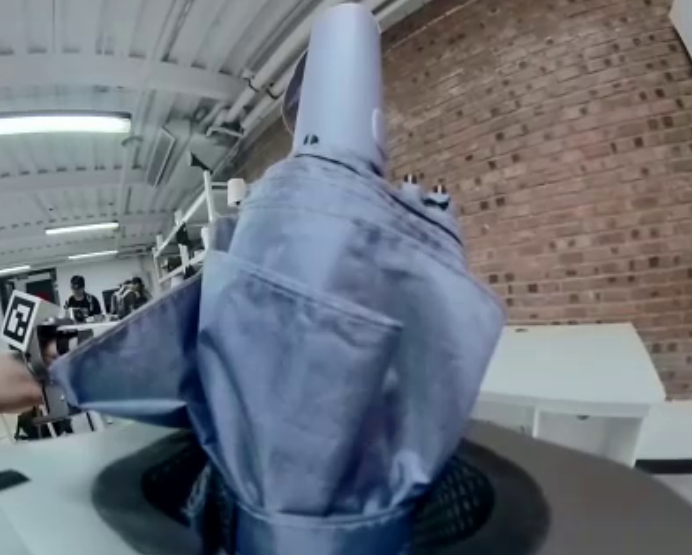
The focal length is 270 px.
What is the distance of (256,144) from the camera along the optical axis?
2.396 metres

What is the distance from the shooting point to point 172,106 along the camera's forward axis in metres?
1.954

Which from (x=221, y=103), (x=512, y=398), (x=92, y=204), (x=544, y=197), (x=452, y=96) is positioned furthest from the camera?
(x=92, y=204)

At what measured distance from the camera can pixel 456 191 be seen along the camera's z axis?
50.52 inches

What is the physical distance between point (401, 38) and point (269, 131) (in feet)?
4.739

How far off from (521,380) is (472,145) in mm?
1060

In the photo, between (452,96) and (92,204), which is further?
(92,204)

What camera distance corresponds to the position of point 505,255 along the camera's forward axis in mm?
1177

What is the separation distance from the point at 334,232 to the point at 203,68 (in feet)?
8.400

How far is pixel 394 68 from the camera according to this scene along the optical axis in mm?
1340

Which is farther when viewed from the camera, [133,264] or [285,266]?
[133,264]

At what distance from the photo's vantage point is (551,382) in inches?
25.37

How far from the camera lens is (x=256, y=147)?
2407 mm

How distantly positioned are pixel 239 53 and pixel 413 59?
137.7cm

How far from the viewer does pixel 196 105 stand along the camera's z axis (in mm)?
2056

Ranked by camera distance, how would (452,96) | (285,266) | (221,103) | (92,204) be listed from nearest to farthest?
(285,266) → (452,96) → (221,103) → (92,204)

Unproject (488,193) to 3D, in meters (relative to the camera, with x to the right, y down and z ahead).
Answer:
(0.683, -0.395, 1.182)

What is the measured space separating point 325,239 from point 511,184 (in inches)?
53.30

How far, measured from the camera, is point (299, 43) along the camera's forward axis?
1253 millimetres

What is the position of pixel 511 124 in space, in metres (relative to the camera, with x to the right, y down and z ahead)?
(0.770, -0.689, 1.037)

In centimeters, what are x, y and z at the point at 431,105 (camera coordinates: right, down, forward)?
(47.4, -91.2, 126.1)

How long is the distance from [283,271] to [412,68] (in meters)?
1.739

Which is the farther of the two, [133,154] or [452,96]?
[133,154]
